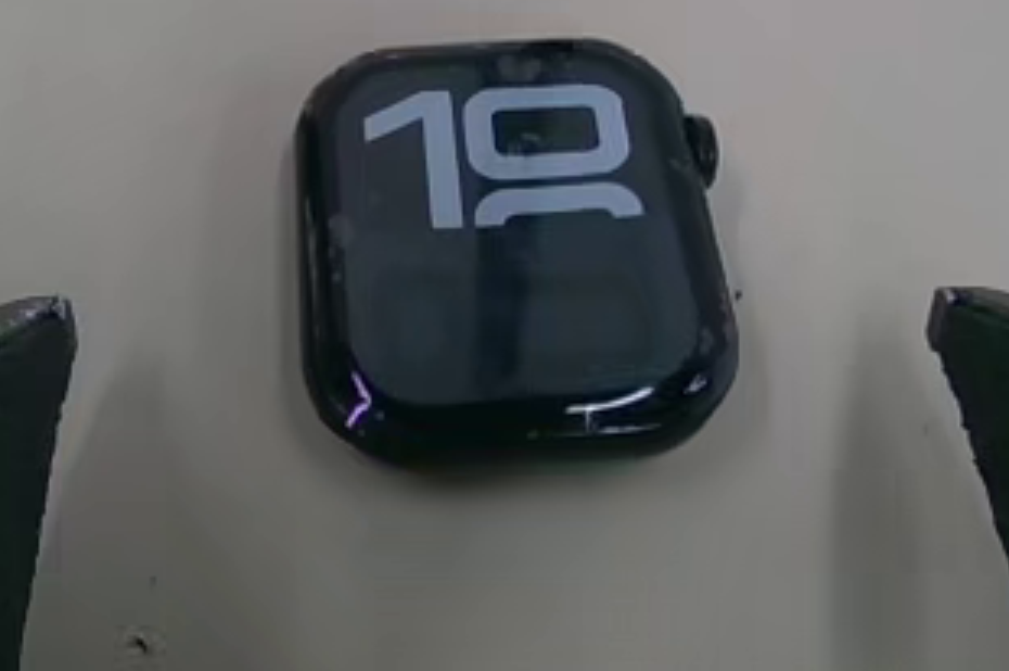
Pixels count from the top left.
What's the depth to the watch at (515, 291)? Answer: About 4.1 in
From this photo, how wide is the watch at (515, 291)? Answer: About 1.4 in
